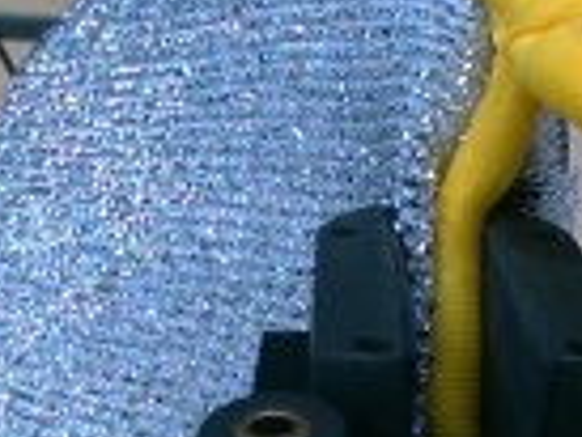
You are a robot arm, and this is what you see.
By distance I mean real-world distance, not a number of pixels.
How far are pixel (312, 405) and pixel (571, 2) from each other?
5 cm.
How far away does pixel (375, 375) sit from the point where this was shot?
8 cm.
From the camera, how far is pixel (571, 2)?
9 cm.
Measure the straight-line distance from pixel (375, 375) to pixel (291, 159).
4 cm.
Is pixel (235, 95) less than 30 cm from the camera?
Yes.
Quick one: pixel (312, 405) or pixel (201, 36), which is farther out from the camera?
Pixel (201, 36).
